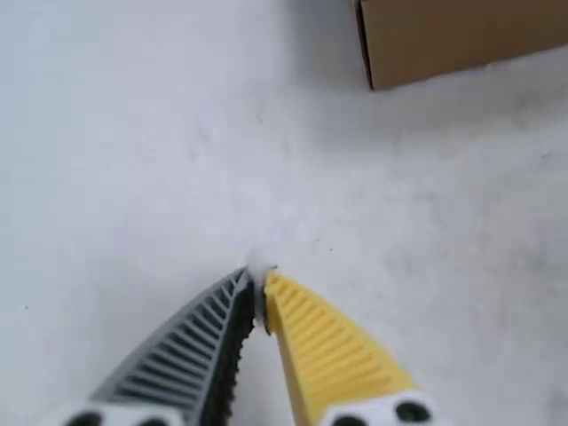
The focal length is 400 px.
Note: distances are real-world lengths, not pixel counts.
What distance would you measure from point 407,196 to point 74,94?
0.21 m

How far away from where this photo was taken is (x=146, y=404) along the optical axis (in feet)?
0.25

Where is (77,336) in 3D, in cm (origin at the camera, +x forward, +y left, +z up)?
(18.4, 9.5, -5.6)

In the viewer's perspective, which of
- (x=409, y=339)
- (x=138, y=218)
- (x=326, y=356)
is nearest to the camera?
(x=326, y=356)

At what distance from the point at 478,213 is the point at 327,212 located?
0.195 feet

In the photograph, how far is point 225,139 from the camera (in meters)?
0.20

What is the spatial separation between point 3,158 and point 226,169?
15.3 centimetres

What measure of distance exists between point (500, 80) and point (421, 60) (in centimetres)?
3.7

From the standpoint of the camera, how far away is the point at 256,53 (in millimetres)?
223

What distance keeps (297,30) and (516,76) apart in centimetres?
11.2

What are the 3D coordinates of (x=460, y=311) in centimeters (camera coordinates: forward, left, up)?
(14.6, -6.4, -3.5)

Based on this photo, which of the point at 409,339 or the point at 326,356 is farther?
the point at 409,339

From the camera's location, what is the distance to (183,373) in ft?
0.28

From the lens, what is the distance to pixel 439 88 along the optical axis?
0.18m

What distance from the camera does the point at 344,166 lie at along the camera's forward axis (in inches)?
7.11

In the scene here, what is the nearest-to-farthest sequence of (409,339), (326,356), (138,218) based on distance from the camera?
(326,356)
(409,339)
(138,218)

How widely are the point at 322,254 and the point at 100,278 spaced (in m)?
0.11

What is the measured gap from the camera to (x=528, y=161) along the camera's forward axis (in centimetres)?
16.0

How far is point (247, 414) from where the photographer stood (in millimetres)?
152

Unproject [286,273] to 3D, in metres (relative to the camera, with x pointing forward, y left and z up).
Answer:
(0.169, -0.001, -0.025)

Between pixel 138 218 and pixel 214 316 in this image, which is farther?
pixel 138 218

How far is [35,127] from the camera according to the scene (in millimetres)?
250

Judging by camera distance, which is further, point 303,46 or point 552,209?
point 303,46
